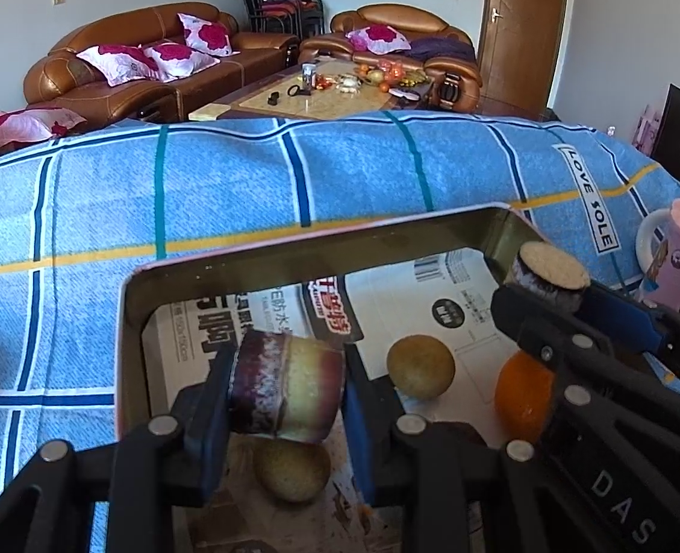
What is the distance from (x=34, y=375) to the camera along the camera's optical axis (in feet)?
0.424

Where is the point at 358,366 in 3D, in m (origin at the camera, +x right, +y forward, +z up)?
(0.006, 0.101, -0.025)

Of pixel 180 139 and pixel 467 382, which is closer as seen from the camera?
pixel 467 382

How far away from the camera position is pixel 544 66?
3076mm

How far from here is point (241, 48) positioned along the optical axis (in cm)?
253.5

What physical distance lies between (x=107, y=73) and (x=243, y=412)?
214.4 cm

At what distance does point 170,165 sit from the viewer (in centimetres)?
18.2

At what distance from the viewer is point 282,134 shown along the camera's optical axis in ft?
0.703

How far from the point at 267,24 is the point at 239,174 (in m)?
3.709

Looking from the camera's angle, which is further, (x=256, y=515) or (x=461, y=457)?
(x=256, y=515)

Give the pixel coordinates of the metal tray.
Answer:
[129, 307]

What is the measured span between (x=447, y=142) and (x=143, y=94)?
5.832 ft

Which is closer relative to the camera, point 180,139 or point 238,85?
point 180,139

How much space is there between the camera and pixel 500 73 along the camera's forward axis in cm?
330.1

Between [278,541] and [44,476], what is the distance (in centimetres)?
8.6

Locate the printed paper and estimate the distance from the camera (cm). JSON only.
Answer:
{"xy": [418, 289], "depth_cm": 19.5}

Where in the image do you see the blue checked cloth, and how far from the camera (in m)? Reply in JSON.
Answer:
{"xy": [176, 187], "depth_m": 0.181}

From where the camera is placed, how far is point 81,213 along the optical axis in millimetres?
165

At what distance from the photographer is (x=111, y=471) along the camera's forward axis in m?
0.059

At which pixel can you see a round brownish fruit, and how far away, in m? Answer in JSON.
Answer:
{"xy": [291, 461], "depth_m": 0.107}

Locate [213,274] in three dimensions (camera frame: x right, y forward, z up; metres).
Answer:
(-0.054, 0.151, 0.001)
